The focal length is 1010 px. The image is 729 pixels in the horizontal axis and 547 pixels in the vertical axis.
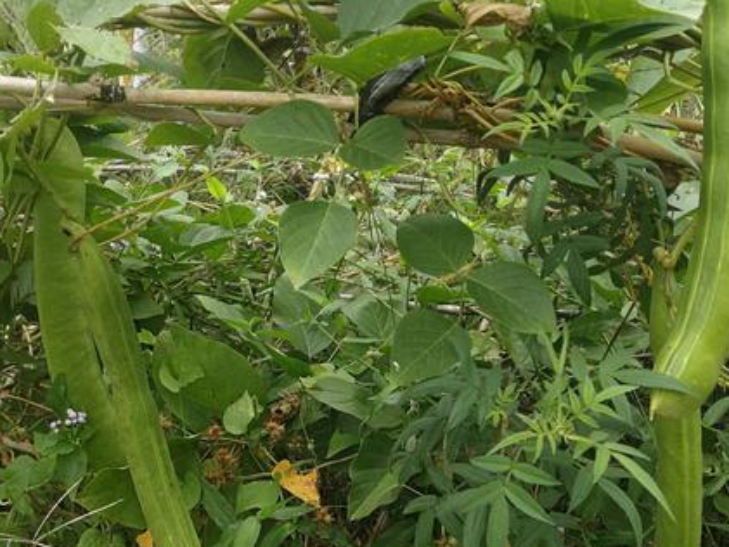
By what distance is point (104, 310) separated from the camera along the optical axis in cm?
103

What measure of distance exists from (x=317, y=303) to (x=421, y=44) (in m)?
0.60

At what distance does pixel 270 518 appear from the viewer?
48.4 inches

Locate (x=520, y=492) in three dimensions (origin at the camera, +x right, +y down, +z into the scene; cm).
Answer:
(15, 21, 97)

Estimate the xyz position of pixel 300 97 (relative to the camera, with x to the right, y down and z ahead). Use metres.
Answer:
(-0.06, -0.17, 0.98)

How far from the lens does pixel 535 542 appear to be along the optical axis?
1.23 metres

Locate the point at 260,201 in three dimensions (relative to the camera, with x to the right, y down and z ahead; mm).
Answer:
(-229, -158, 2216)

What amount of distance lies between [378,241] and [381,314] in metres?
0.29

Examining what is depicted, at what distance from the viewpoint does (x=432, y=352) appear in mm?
1069

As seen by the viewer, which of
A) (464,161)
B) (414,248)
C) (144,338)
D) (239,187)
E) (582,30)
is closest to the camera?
(582,30)

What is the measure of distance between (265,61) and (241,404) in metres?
0.44

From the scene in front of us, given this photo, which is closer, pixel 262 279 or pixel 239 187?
pixel 262 279

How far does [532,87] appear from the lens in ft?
3.05

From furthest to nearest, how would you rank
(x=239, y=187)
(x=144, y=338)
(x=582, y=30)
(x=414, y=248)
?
(x=239, y=187) → (x=144, y=338) → (x=414, y=248) → (x=582, y=30)

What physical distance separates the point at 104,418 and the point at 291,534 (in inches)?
10.6

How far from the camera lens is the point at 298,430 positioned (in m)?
1.37

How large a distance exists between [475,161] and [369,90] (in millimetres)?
578

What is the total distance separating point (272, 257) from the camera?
5.13 feet

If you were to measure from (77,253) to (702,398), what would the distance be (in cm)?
62

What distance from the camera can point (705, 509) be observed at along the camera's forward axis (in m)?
1.31

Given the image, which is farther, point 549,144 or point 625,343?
point 625,343

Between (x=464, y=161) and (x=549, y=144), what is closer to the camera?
(x=549, y=144)

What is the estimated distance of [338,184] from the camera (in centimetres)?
127
